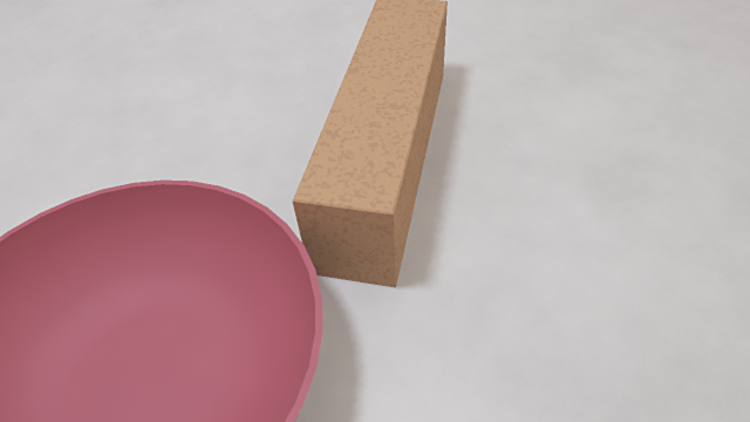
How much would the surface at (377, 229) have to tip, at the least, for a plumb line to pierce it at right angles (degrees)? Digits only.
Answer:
90
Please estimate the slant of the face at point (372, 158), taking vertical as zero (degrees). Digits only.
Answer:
90
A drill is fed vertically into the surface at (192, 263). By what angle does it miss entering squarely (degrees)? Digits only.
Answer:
36
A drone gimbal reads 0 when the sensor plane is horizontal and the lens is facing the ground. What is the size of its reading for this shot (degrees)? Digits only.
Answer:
41
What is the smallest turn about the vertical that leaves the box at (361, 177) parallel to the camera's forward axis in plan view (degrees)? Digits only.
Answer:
15
